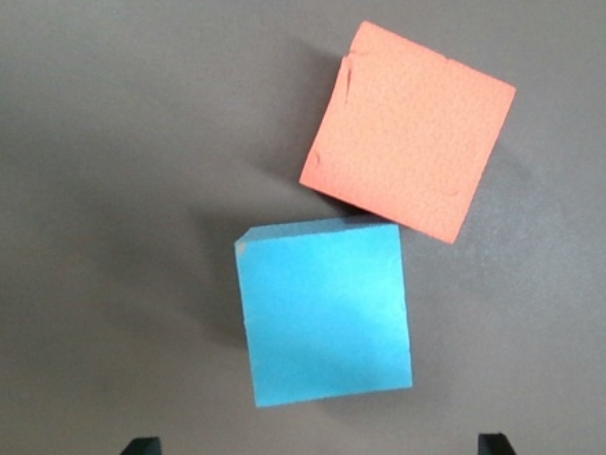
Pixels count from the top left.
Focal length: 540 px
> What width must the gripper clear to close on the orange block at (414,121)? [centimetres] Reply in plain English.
To grasp the orange block at (414,121), the gripper must open about 5.8 centimetres.
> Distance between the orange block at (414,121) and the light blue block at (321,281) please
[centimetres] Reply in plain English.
A string stretched from the orange block at (414,121) to the light blue block at (321,281) would measure 6.5 centimetres.
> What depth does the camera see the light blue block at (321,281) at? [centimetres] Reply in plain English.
The scene depth at the light blue block at (321,281) is 19.1 centimetres.
